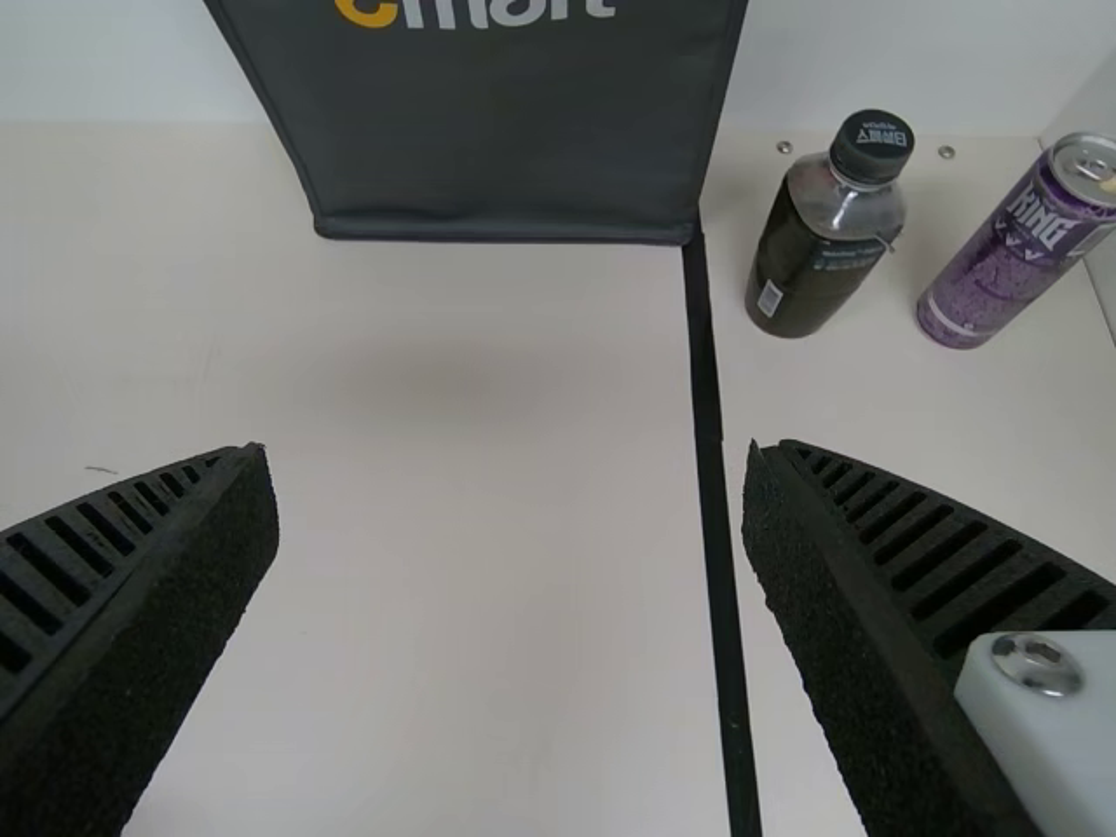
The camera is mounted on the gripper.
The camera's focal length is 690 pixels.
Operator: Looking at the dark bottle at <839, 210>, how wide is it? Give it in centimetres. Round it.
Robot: 7
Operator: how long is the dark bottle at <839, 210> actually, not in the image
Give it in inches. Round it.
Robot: 6
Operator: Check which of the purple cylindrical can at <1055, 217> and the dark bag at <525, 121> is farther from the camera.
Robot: dark bag
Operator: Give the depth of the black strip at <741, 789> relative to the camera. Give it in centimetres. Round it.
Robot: 38
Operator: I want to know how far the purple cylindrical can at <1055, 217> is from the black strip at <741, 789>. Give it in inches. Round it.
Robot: 14
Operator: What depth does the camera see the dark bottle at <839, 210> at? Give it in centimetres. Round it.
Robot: 39
